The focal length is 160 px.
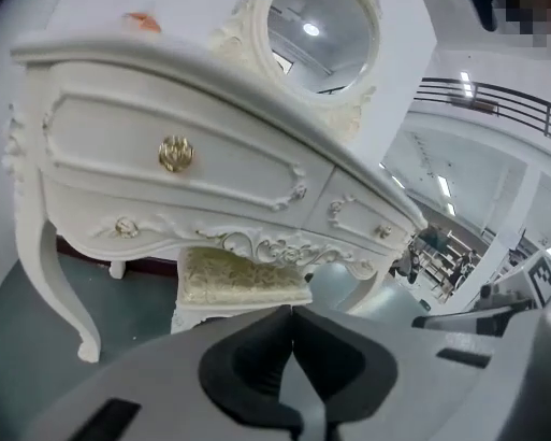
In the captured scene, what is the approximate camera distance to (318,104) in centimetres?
52.3

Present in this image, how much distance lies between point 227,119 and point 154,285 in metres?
0.845

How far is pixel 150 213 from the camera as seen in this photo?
174 mm

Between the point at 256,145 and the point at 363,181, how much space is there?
0.195 metres

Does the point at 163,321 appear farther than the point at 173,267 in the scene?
No

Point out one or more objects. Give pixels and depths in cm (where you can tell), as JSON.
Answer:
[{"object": "stool", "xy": [241, 278], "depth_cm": 37.1}, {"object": "oval mirror", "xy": [320, 32]}, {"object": "table", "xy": [219, 151], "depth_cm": 17.1}]

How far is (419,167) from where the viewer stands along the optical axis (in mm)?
3336

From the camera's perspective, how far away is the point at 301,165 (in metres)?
0.216

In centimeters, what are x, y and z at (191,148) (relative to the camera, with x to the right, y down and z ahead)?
(-8.7, -7.3, 15.3)

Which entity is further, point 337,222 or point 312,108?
point 312,108

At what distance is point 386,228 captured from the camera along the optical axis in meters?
0.352

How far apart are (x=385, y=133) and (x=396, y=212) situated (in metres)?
0.599

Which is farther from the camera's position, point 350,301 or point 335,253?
point 350,301

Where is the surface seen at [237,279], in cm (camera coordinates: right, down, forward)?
(-9.0, 13.7, 36.6)

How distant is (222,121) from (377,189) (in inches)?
11.30

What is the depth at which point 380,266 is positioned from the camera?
458 millimetres

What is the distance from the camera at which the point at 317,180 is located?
23.8cm

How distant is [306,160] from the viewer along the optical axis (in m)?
0.215
